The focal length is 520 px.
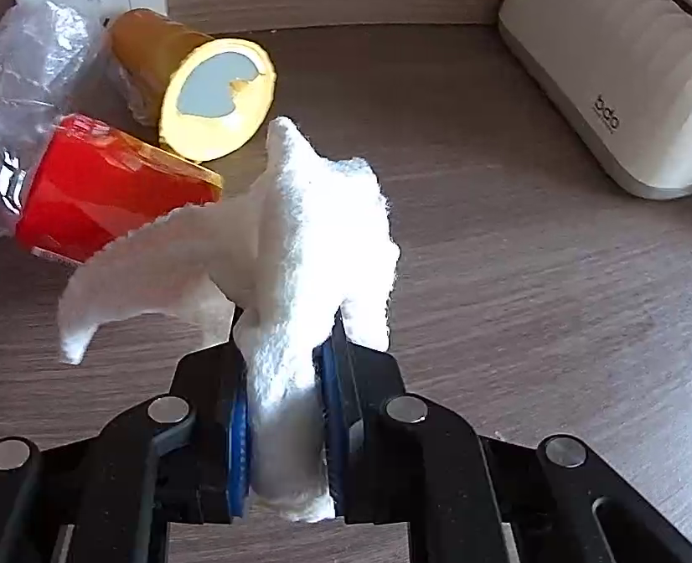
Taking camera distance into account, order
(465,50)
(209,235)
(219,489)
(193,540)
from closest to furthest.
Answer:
(219,489) < (209,235) < (193,540) < (465,50)

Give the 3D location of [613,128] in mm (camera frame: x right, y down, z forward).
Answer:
(144, -73, 237)

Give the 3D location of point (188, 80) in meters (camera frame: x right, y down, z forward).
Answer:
(-0.062, -0.078, 0.185)

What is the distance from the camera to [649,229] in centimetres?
24.2

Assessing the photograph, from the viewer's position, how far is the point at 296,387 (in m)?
0.093

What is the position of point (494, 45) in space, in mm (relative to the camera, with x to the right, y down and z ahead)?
(104, -153, 310)

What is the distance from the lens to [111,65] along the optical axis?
0.220 metres

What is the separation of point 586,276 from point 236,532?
0.178 meters

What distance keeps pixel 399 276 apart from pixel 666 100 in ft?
0.511

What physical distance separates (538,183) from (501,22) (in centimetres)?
13.5

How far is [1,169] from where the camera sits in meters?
0.111

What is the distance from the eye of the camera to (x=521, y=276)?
0.704 ft

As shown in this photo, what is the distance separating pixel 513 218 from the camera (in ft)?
0.759

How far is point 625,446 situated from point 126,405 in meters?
0.187

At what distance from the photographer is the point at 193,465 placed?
0.074m

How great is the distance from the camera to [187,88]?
7.36 inches

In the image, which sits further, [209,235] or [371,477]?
[209,235]

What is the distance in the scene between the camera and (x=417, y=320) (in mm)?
196

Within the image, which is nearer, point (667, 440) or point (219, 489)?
point (219, 489)

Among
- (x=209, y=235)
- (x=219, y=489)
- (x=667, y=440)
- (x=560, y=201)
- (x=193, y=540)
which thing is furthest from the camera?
(x=560, y=201)

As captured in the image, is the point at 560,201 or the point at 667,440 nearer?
the point at 667,440

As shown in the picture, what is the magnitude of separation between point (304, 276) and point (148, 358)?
0.318ft

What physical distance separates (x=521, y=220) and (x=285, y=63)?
154mm
